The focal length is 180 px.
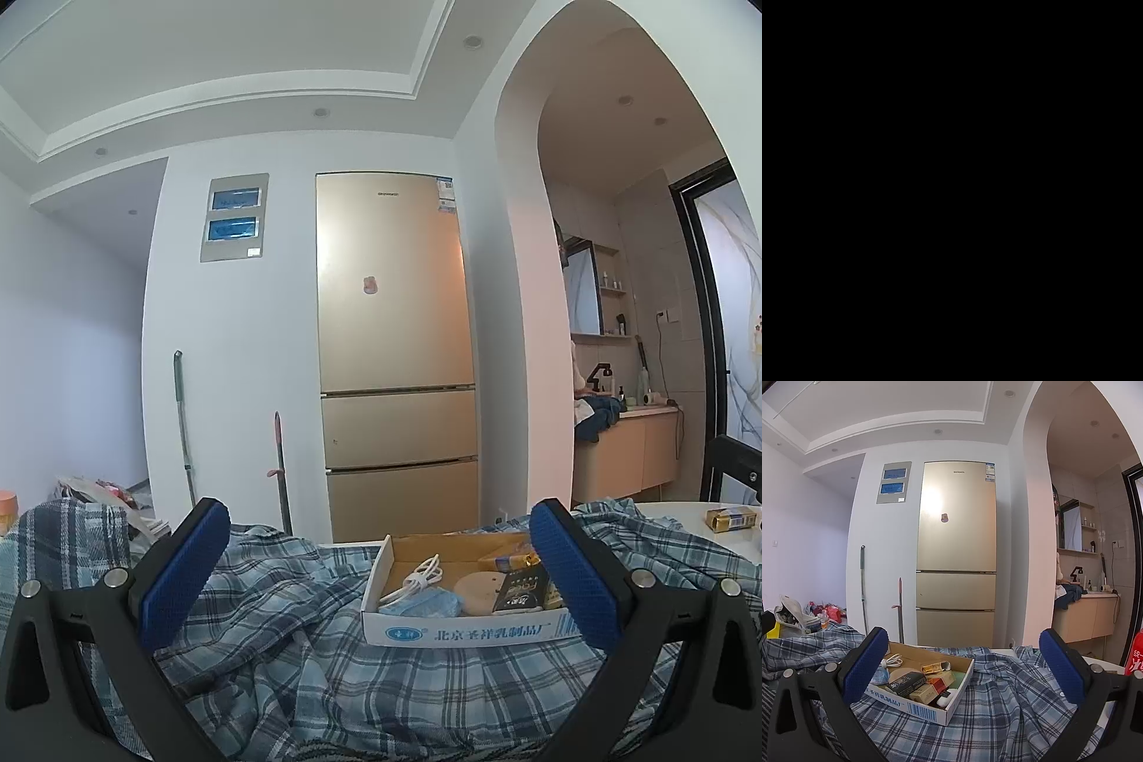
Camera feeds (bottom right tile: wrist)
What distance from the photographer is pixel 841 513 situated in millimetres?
3044

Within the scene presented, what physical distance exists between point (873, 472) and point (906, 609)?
5.171ft

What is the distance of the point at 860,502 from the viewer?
170.7cm

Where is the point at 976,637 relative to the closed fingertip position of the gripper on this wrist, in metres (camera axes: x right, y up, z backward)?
(0.149, -0.406, -1.013)

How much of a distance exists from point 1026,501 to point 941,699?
1.39 metres

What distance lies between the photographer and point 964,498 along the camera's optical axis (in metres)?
1.16

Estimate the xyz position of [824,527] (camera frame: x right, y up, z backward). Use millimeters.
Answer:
(-2383, 828, -2647)

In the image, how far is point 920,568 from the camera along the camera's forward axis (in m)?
1.17

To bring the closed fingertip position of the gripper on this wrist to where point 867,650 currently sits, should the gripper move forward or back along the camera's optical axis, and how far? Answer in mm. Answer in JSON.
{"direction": "back", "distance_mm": 46}

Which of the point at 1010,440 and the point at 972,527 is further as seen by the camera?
the point at 1010,440

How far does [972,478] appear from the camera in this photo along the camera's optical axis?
115.2 centimetres

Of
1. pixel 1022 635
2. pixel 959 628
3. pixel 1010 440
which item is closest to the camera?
pixel 959 628

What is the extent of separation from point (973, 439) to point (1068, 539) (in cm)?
158.2

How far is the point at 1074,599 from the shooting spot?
1137mm

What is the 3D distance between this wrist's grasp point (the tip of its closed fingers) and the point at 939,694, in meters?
0.21

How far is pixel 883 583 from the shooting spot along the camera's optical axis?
5.553 feet

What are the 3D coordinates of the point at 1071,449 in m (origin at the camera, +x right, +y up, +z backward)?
(1.242, 1.321, -1.268)

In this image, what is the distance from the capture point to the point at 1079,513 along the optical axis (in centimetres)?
158.2

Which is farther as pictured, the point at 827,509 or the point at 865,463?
the point at 827,509

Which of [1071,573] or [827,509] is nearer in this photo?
[1071,573]

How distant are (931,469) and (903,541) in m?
0.77

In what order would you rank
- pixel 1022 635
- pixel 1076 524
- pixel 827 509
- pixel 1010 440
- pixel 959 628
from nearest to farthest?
pixel 959 628 → pixel 1022 635 → pixel 1010 440 → pixel 1076 524 → pixel 827 509

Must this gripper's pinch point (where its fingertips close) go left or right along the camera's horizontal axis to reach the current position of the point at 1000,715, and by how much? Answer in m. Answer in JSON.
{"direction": "right", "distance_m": 0.068}

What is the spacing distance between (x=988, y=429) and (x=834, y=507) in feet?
9.92

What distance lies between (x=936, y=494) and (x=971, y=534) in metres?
0.37

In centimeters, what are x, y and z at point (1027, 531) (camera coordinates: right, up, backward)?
(56.0, 30.6, -124.6)

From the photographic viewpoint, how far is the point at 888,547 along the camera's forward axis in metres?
1.69
